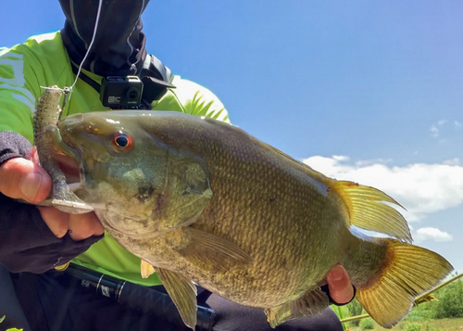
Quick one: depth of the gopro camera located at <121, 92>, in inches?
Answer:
35.5 inches
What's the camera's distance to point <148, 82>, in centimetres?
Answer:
95.9 centimetres
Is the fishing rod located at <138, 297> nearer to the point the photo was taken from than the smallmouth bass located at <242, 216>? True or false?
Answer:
False
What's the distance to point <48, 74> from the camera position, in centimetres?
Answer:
93.4 centimetres
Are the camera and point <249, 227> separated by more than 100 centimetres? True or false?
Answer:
False
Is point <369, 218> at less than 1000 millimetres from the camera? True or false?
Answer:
True
